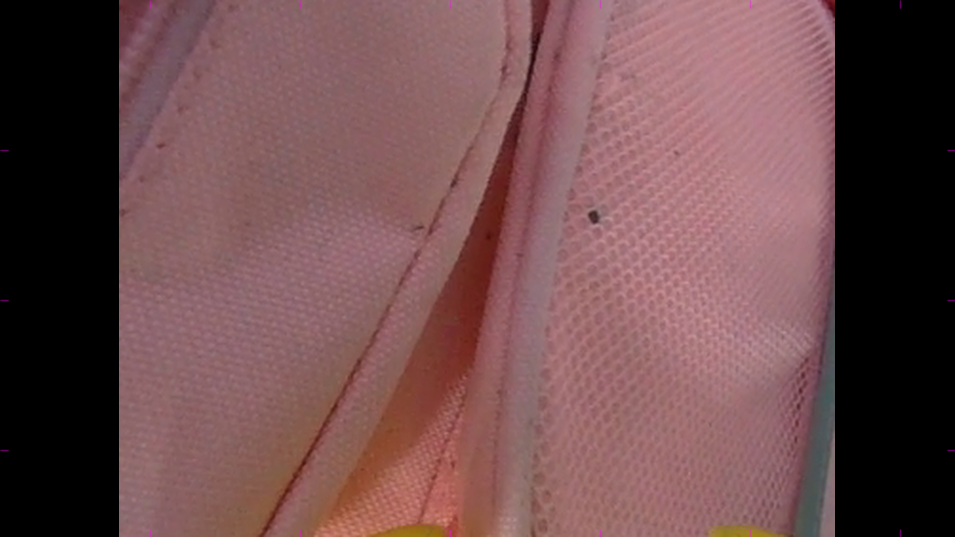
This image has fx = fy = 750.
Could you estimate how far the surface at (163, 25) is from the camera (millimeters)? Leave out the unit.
75
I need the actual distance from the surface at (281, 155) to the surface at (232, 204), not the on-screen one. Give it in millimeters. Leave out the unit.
7
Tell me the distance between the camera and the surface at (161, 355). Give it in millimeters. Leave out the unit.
77
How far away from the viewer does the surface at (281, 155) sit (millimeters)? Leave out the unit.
83
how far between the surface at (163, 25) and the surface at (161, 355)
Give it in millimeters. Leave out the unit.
32
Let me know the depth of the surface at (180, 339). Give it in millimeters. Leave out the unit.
78
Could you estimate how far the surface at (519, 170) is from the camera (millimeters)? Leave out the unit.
102
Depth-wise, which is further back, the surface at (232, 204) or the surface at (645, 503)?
surface at (645, 503)
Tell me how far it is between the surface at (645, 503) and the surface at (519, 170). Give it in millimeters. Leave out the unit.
50
